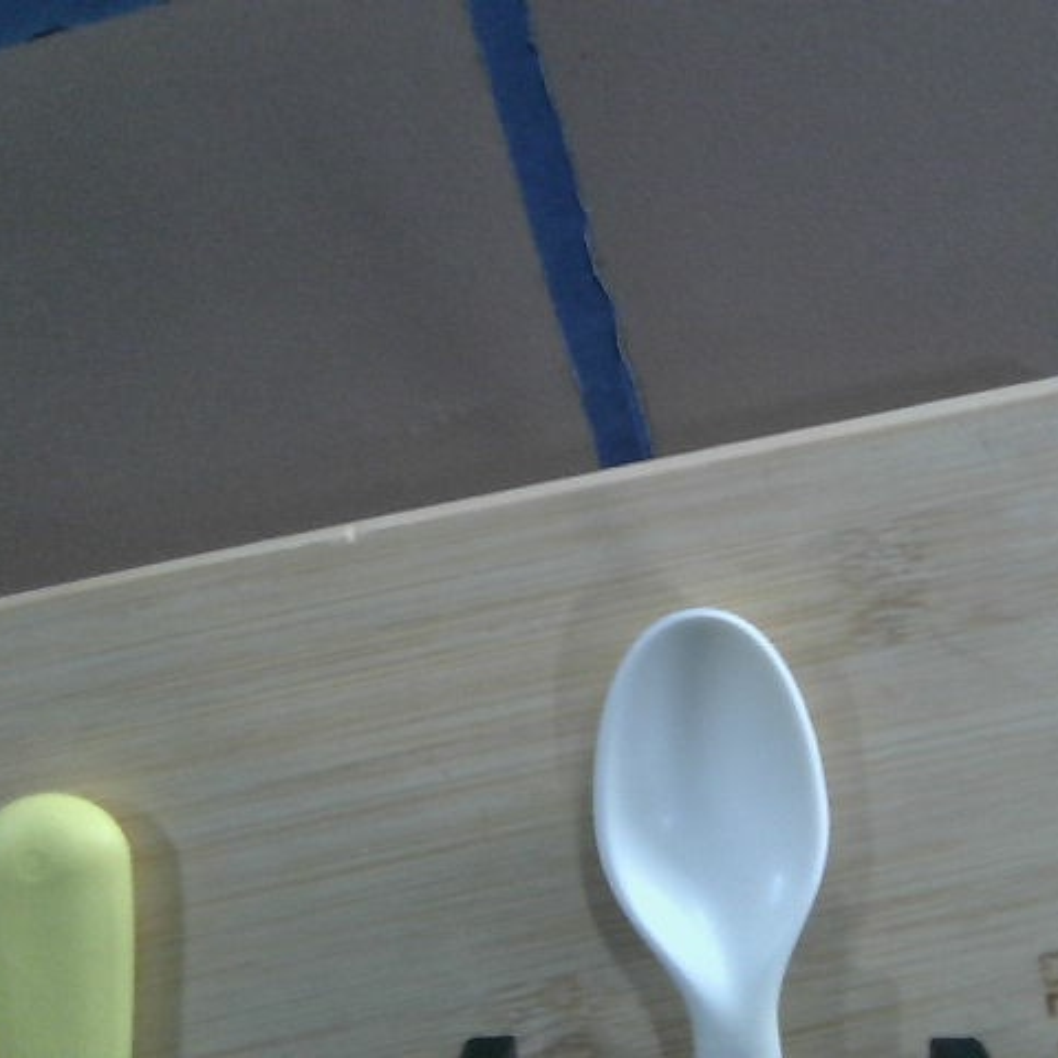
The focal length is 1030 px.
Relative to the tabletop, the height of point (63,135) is 0.00 m.
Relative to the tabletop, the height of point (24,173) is 0.00 m.
